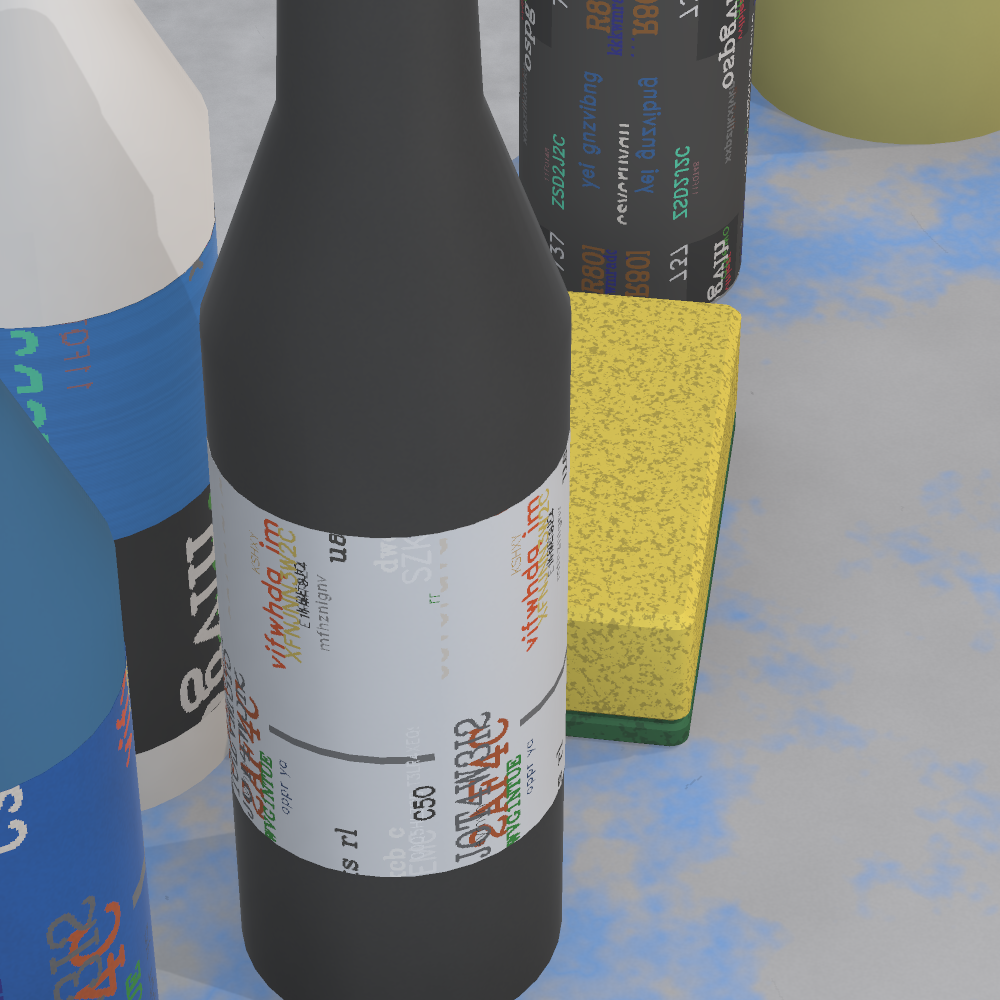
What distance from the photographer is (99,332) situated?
558mm

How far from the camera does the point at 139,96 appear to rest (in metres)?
0.549

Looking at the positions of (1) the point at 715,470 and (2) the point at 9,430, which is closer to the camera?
(2) the point at 9,430

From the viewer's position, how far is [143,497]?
0.585 metres

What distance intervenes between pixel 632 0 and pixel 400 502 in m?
0.224

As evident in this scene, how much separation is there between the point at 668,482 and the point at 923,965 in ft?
0.382

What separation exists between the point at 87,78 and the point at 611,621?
15.5 centimetres

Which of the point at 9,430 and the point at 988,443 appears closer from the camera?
the point at 9,430

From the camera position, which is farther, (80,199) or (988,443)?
(988,443)

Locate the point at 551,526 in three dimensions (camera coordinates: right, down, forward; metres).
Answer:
(0.008, 0.004, 0.531)

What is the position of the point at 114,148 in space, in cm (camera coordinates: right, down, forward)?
(-6.5, -5.9, 54.5)

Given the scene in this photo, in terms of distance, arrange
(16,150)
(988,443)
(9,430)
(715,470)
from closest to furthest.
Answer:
(9,430) → (16,150) → (715,470) → (988,443)

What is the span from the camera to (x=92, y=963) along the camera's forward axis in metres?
0.498

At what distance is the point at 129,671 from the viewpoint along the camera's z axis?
0.606m

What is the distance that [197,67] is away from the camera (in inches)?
90.17

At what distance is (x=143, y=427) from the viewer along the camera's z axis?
57.6 centimetres

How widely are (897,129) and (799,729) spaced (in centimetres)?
22.4

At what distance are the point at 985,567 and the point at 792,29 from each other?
0.616ft

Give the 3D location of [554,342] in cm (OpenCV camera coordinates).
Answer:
(0.9, -2.5, 51.1)

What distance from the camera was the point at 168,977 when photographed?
594mm

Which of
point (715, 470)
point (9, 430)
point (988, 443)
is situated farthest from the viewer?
point (988, 443)

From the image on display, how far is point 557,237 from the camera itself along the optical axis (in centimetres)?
74.4

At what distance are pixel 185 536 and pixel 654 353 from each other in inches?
5.36
